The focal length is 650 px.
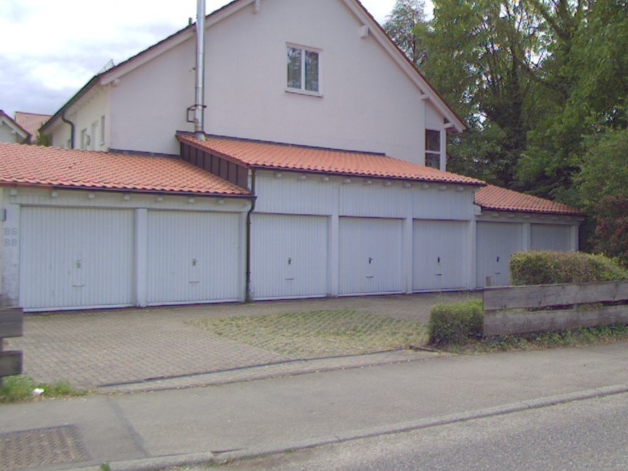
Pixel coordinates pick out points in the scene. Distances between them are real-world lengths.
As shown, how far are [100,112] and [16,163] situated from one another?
232 inches

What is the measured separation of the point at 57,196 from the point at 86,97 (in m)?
8.41

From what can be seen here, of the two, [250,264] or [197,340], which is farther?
[250,264]

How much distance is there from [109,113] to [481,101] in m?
19.1

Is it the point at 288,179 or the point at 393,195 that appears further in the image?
the point at 393,195

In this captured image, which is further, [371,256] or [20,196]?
[371,256]

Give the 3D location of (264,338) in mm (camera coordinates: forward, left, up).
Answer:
(9640, 703, -1434)

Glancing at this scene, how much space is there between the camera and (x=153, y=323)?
11392 millimetres

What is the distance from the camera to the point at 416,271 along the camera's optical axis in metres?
19.1

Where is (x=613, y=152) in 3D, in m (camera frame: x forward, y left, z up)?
(11.97, -5.71, 1.53)

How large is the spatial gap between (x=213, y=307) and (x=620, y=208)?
8.10m

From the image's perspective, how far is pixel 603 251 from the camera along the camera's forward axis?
33.1 feet

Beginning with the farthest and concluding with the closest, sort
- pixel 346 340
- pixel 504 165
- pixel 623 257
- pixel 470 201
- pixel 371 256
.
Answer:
1. pixel 504 165
2. pixel 470 201
3. pixel 371 256
4. pixel 623 257
5. pixel 346 340

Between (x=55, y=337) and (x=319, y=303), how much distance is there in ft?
18.4

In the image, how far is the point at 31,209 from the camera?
46.5 ft

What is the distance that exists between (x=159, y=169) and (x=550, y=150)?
1756 cm

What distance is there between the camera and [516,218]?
838 inches

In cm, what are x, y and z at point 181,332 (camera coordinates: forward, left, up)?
(1021, 198, -141)

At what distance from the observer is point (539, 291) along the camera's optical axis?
9137mm

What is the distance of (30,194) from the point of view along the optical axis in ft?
45.9

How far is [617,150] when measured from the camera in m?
12.1

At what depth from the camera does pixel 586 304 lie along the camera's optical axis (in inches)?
374

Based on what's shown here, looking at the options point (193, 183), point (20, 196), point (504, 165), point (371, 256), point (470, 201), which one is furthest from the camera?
point (504, 165)
